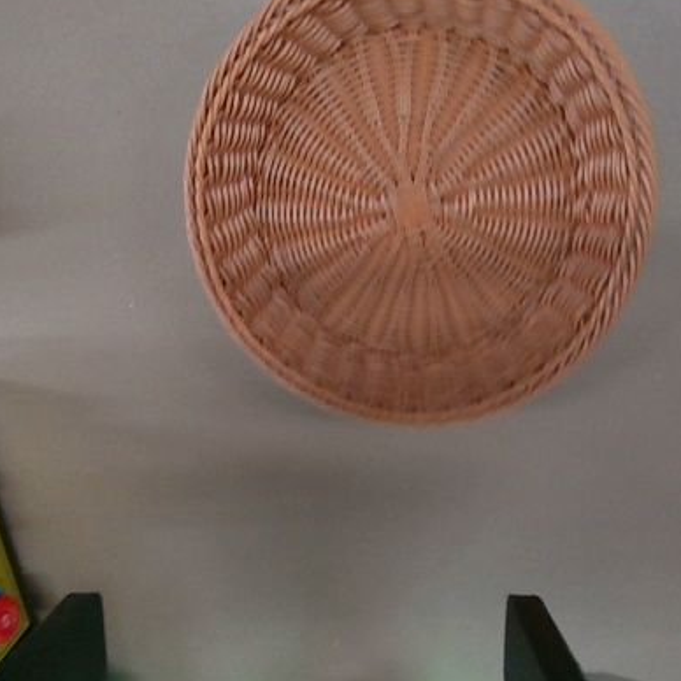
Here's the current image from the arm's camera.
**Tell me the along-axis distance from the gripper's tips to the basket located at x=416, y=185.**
32.1 cm

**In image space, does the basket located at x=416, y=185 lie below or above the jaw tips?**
above

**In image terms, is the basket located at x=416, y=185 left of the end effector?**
no

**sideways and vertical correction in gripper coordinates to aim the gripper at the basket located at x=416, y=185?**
5.1 cm to the right; 13.7 cm up

